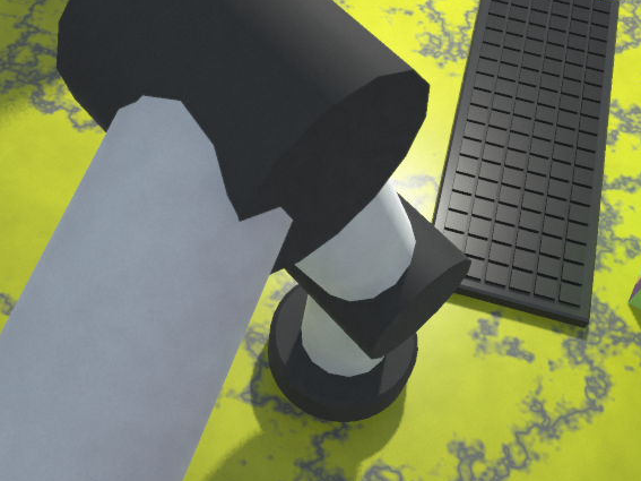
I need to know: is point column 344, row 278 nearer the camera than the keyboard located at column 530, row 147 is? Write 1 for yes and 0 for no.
1
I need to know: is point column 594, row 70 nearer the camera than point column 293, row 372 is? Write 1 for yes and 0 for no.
0
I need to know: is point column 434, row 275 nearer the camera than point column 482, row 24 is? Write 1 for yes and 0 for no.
1
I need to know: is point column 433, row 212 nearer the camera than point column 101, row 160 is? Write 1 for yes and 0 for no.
0
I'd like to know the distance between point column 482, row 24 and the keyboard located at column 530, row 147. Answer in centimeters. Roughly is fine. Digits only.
15
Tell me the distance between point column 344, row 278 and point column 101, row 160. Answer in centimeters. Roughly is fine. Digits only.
19
